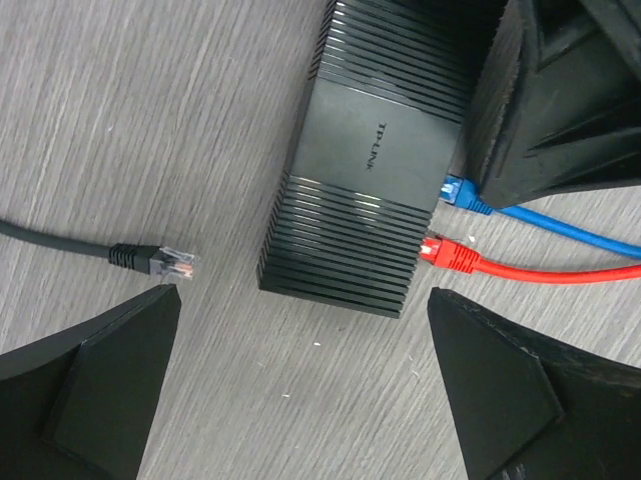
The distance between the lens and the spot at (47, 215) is 21.0 centimetres.
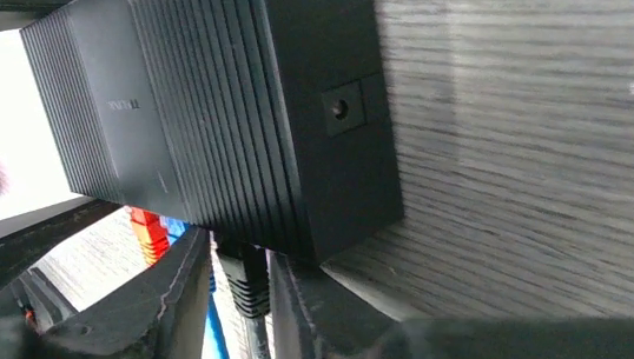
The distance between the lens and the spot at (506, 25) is 8.8 centimetres.
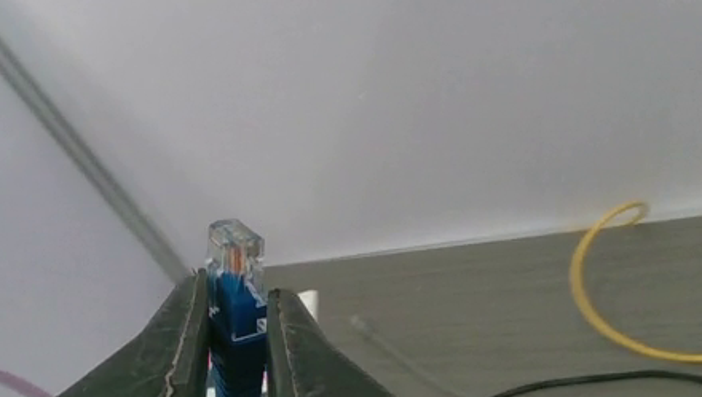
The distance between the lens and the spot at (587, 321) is 72.6 centimetres.
